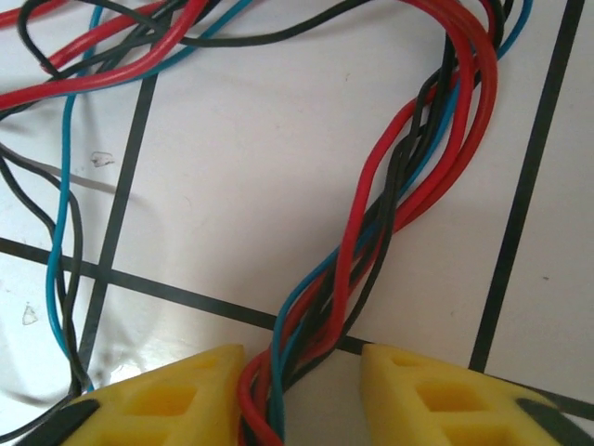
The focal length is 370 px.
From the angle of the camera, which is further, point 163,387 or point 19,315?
point 19,315

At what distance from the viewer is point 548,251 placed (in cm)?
8.8

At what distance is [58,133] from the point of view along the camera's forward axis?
0.099 meters

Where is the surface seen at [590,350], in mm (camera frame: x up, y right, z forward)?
(-30, 70, 87)

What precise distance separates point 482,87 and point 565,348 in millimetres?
66

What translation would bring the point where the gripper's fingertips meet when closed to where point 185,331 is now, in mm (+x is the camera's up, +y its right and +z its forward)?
(7, -32, 4)

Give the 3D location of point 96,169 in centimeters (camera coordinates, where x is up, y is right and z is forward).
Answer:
(1.5, -5.4, 9.8)

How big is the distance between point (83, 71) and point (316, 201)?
0.238 feet

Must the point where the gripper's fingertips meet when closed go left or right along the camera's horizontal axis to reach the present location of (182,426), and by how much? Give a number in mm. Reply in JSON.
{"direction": "left", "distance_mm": 20}

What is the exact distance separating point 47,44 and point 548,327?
5.89 inches

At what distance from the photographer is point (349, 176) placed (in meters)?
0.092

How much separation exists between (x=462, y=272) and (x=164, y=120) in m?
0.086

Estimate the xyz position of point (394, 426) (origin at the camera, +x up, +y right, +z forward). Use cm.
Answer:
(-3.8, 1.9, 7.0)

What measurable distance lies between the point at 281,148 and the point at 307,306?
4.0 centimetres

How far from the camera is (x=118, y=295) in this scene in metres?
0.098

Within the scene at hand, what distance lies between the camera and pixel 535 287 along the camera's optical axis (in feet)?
0.289

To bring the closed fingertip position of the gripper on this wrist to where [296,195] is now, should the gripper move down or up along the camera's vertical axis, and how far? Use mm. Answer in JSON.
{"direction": "up", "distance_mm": 42}

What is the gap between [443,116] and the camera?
0.290ft

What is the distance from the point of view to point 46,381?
0.101m

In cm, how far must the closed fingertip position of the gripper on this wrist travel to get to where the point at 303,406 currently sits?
1.2

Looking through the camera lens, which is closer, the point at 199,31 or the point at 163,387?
the point at 163,387

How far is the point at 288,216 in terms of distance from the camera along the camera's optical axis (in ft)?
0.307

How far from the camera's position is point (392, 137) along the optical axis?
9.0 cm

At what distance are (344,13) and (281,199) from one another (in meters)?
0.049
